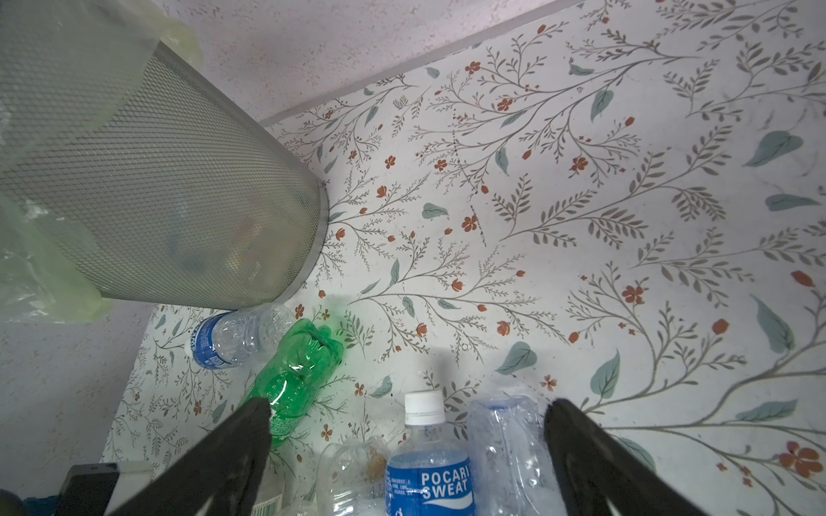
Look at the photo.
* **TCP correction for the blue label located at (423, 491) (centimetres; use signs: + is right and up):** 0.8, -12.3
* **fingertip distance (the green bottle) (centimetres):** 23.3
* **gripper advance to level with the blue label located at (423, 491) (centimetres):** 3.9
